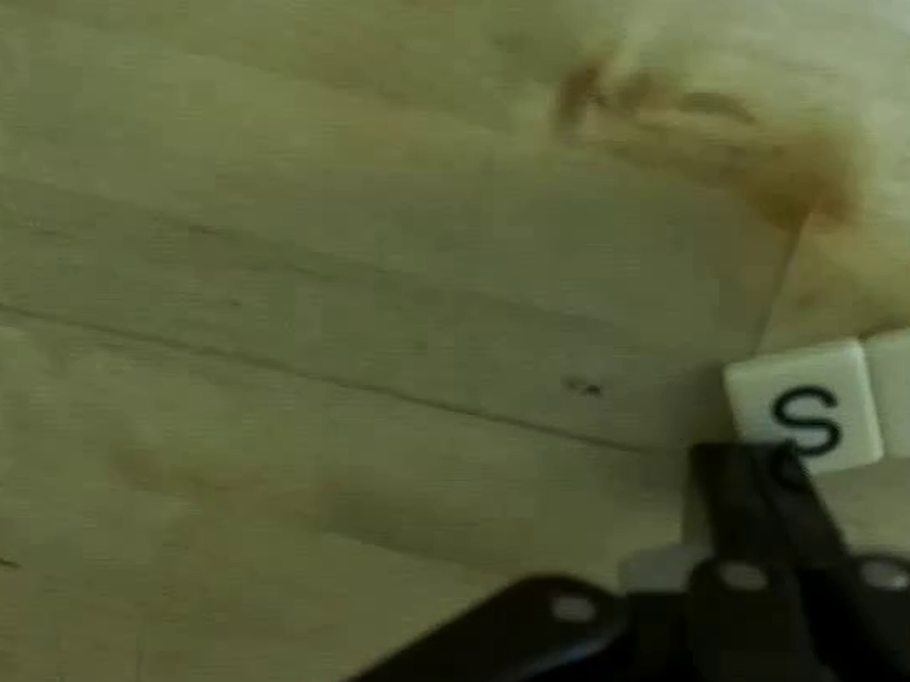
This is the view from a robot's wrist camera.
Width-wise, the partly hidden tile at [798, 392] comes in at 1.9 cm.
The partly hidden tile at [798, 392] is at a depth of 16.9 cm.
